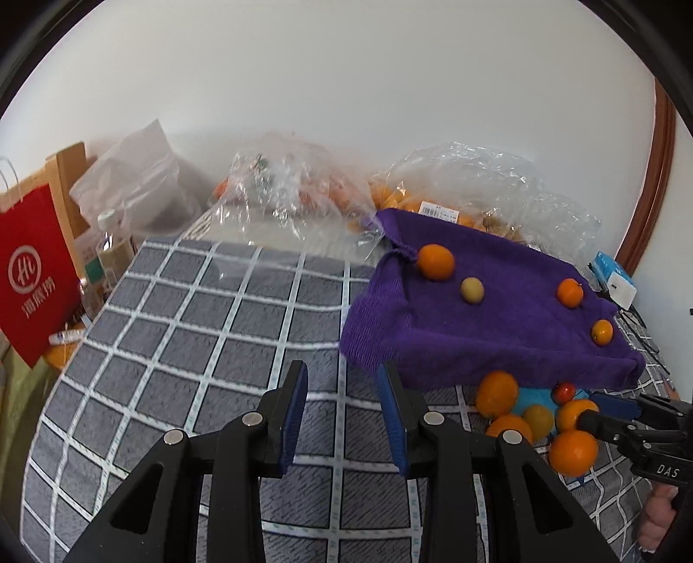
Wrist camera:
Distance of pixel x=479, y=310 from the lens (metres)?
Approx. 0.232 m.

Is pixel x=294, y=418 nearer to the camera than pixel x=508, y=138, or the other way round?
Pixel x=294, y=418.

Can you tell how far pixel x=508, y=263 is from the camera (metres)?
Approx. 0.314 m.

Estimate how far from the lens pixel x=470, y=236 is. I need it in metres.
Approx. 0.308 m.

If you measured straight from pixel x=257, y=118 to pixel x=470, y=236 with a ruler, what would you get (metres)?
Approx. 0.398 m.

Looking at this photo, what's the depth of pixel x=430, y=242 (metres)?
Approx. 0.306 m.

